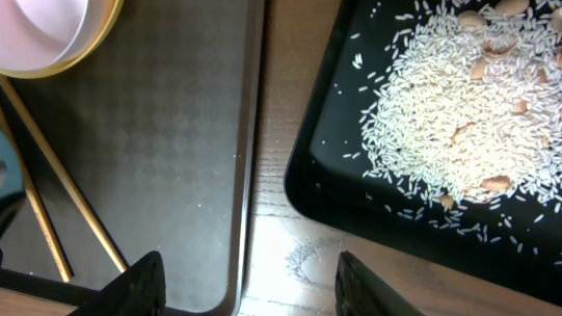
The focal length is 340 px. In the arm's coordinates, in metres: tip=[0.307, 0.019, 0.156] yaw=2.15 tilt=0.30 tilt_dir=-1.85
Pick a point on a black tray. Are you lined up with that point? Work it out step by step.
Black tray: at (326, 185)
Spot straight below the gripper: (287, 173)
Error right in the image ≈ 0.027 m
Error up in the image ≈ -0.018 m
Image right, in the arm's axes = (cos(yaw), sin(yaw)) = (cos(2.15), sin(2.15)) = (-0.547, 0.837)
Image up, in the arm's axes = (-sin(yaw), cos(yaw)) = (-0.837, -0.547)
Move = error right × image right + error up × image up = 0.027 × (-0.547, 0.837) + (-0.018) × (-0.837, -0.547) = (0.000, 0.032) m
Target = tip + move = (0.307, 0.019) + (0.000, 0.032) = (0.307, 0.051) m
Length of the move = √(0.000² + 0.032²) = 0.032 m
Lined up (within 0.02 m)? 0.032 ≥ 0.02, so no
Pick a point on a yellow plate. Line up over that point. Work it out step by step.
Yellow plate: at (24, 75)
Spot straight below the gripper: (287, 173)
Error right in the image ≈ -0.189 m
Error up in the image ≈ 0.063 m
Image right, in the arm's axes = (cos(yaw), sin(yaw)) = (cos(2.15), sin(2.15)) = (-0.547, 0.837)
Image up, in the arm's axes = (-sin(yaw), cos(yaw)) = (-0.837, -0.547)
Move = error right × image right + error up × image up = -0.189 × (-0.547, 0.837) + 0.063 × (-0.837, -0.547) = (0.051, -0.193) m
Target = tip + move = (0.307, 0.019) + (0.051, -0.193) = (0.358, -0.174) m
Length of the move = √(0.051² + (-0.193)²) = 0.200 m
Lined up to begin with (within 0.02 m)? 0.200 ≥ 0.02, so no
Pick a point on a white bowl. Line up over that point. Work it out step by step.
White bowl: at (26, 17)
Spot straight below the gripper: (287, 173)
Error right in the image ≈ -0.211 m
Error up in the image ≈ 0.110 m
Image right, in the arm's axes = (cos(yaw), sin(yaw)) = (cos(2.15), sin(2.15)) = (-0.547, 0.837)
Image up, in the arm's axes = (-sin(yaw), cos(yaw)) = (-0.837, -0.547)
Move = error right × image right + error up × image up = -0.211 × (-0.547, 0.837) + 0.110 × (-0.837, -0.547) = (0.023, -0.237) m
Target = tip + move = (0.307, 0.019) + (0.023, -0.237) = (0.330, -0.218) m
Length of the move = √(0.023² + (-0.237)²) = 0.238 m
Lined up to begin with (within 0.02 m)? 0.238 ≥ 0.02, so no
